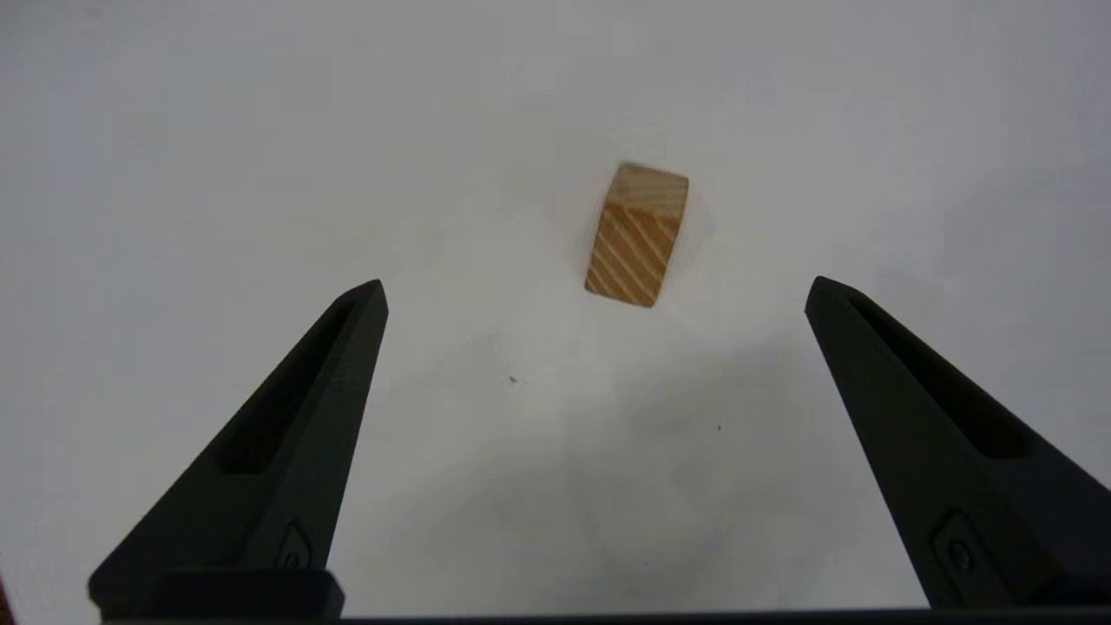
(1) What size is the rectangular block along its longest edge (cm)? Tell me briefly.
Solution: Best guess, 4.7 cm.
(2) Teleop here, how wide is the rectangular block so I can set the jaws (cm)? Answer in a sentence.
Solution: I'd estimate 2.4 cm.
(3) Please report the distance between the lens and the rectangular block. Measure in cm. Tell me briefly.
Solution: About 18.0 cm from the camera.
